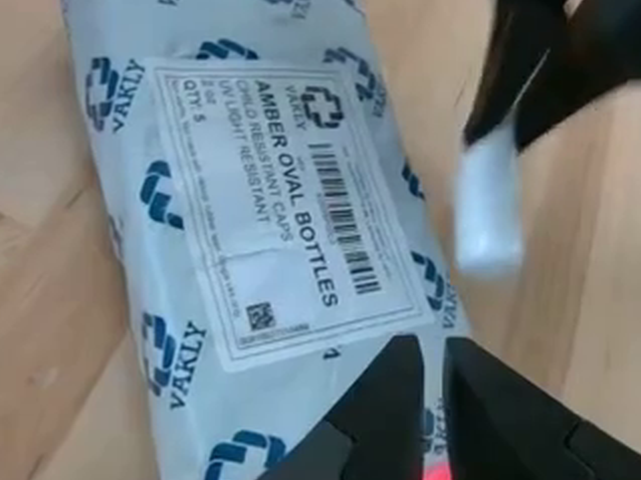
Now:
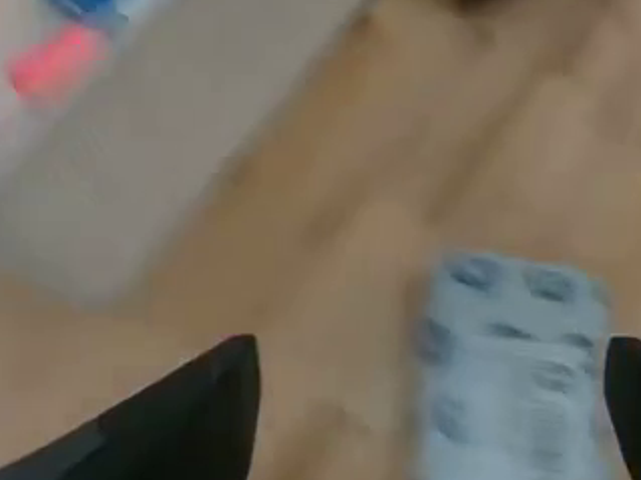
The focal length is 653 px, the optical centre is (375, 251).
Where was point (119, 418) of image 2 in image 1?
on the gripper
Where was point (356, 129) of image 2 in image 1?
out of view
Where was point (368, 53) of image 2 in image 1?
out of view
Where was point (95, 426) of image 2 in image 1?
on the gripper
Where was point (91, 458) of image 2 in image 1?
on the gripper
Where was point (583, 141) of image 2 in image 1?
out of view
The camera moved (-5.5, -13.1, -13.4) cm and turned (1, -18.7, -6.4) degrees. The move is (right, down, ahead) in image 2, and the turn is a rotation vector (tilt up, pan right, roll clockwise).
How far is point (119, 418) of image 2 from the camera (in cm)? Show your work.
Match in image 1: it moves with the camera, so can't triangulate
Estimated depth ≈ 7.5 cm
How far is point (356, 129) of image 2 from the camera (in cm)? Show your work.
Match in image 1: out of view, so can't triangulate
Estimated depth ≈ 46.1 cm
